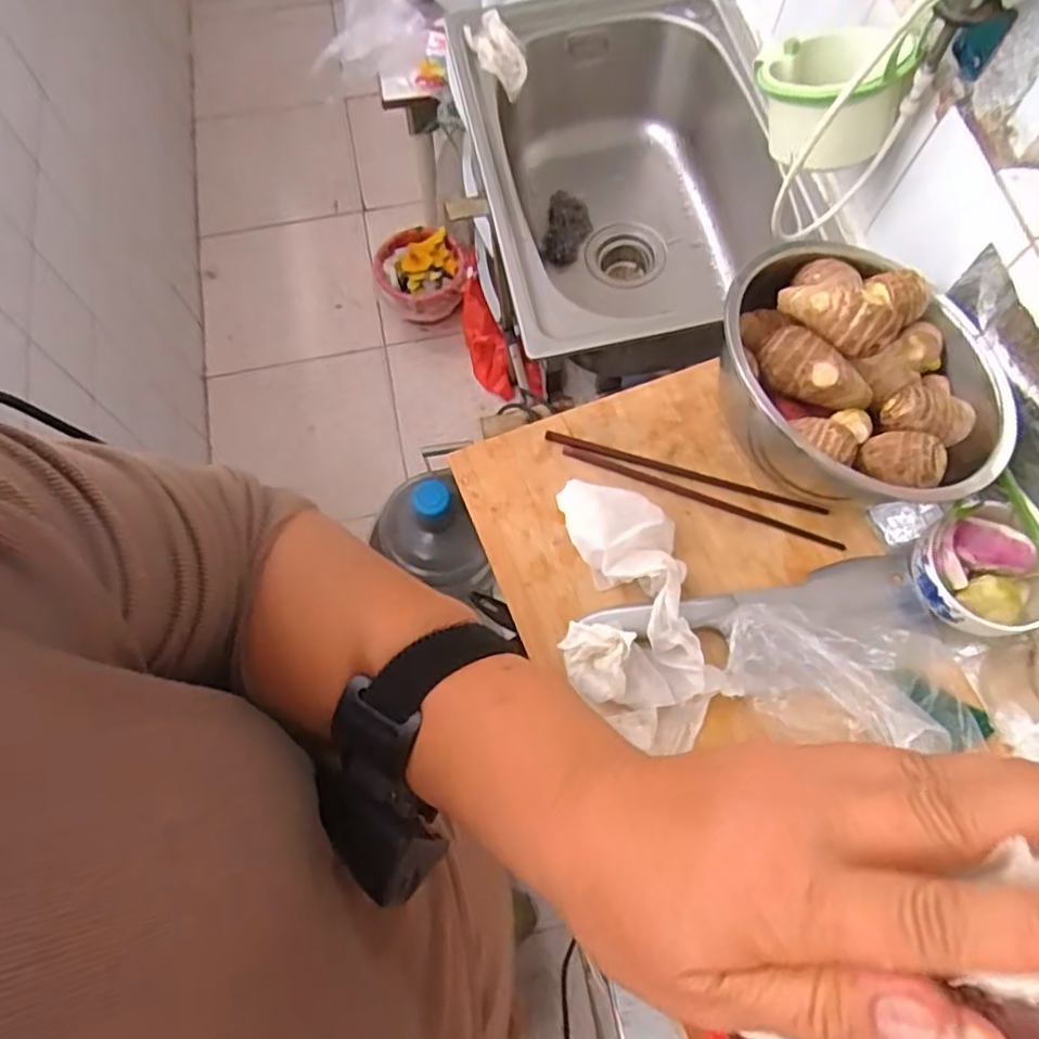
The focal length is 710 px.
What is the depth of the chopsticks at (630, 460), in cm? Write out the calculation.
Edge pixels: (563, 451), (842, 543)
Actual size ≈ 25.2 cm
Apparent size = √((842 − 563)² + (543 − 451)²) = 294 px
Distance = focal length × actual size / apparent size = 710 × 25.2 / 294 = 60.9 cm
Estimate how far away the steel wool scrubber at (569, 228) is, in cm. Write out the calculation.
Edge pixels: (573, 194), (559, 267)
Actual size ≈ 10.4 cm
Apparent size = √((573 − 559)² + (267 − 194)²) = 74 px
Distance = focal length × actual size / apparent size = 710 × 10.4 / 74 = 99.8 cm
